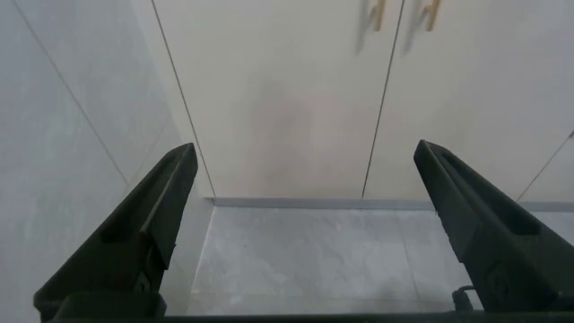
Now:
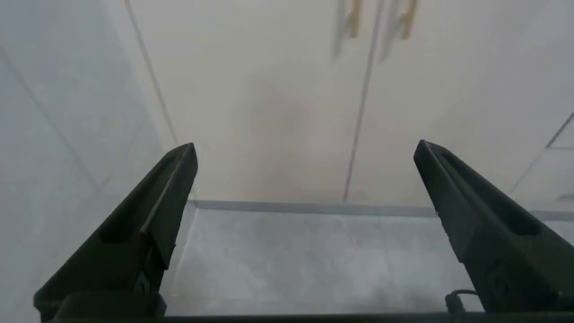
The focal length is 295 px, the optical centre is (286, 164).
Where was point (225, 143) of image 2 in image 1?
[245, 139]
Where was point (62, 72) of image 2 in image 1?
[95, 71]
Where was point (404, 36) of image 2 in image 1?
[428, 28]
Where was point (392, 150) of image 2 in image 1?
[412, 143]
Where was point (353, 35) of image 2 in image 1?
[377, 28]
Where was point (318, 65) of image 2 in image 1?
[341, 60]
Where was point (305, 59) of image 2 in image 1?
[327, 54]
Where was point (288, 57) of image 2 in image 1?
[310, 53]
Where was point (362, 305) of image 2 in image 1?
[383, 299]
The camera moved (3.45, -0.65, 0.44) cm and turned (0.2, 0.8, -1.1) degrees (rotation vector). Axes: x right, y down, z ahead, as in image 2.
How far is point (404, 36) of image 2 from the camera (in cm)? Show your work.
Same point in image 1: (428, 28)
Lens distortion: small
Without the rotation = (428, 28) rotated by (-0.2, -0.8, 1.1) degrees = (425, 33)
Disparity in x = 425 − 404 = 21 px
Pixels from centre = 425 − 286 = 139 px
Depth = (focal length × move right − pixels from centre × move ahead) / disparity = (295 × 3.45 − 139 × 0.44) / 21 = (1017.75 − 61.16) / 21 = 956.59 / 21 = 45.6 cm
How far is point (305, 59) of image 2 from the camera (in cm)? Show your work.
Same point in image 1: (327, 54)
Lens distortion: small
Without the rotation = (327, 54) rotated by (-0.2, -0.8, 1.1) degrees = (325, 56)
Disparity in x = 325 − 305 = 20 px
Pixels from centre = 325 − 286 = 39 px
Depth = (focal length × move right − pixels from centre × move ahead) / disparity = (295 × 3.45 − 39 × 0.44) / 20 = (1017.75 − 17.16) / 20 = 1000.59 / 20 = 50.0 cm
